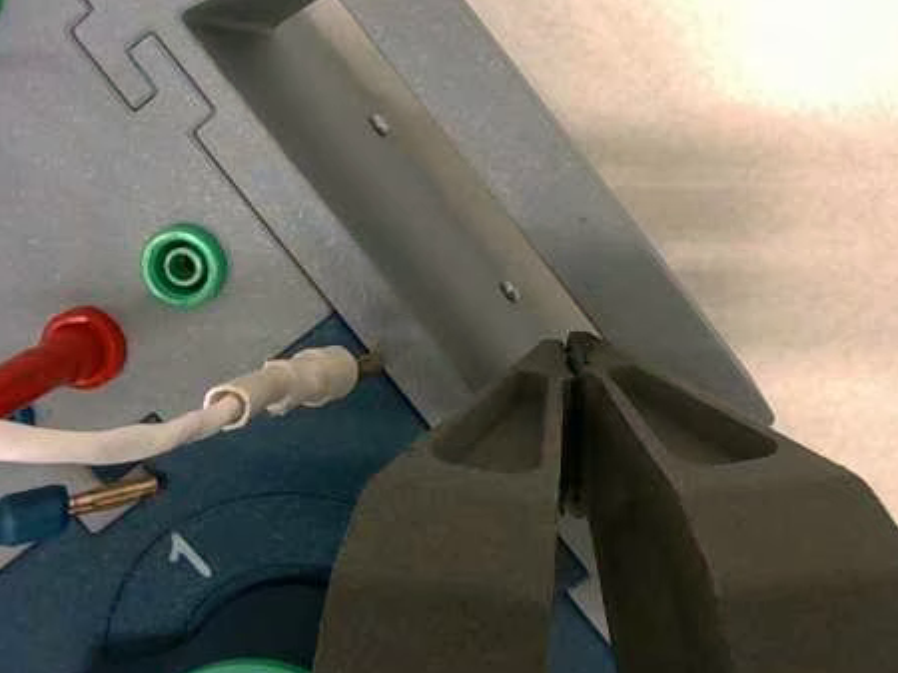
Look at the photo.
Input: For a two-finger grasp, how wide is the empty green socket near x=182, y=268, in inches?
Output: 0.6 inches
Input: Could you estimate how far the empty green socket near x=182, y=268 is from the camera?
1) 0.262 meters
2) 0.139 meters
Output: 2) 0.139 meters
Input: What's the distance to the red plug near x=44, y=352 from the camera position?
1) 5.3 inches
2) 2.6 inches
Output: 1) 5.3 inches
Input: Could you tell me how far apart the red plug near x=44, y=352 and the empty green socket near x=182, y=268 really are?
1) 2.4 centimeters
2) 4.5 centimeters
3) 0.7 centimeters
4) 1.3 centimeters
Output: 1) 2.4 centimeters
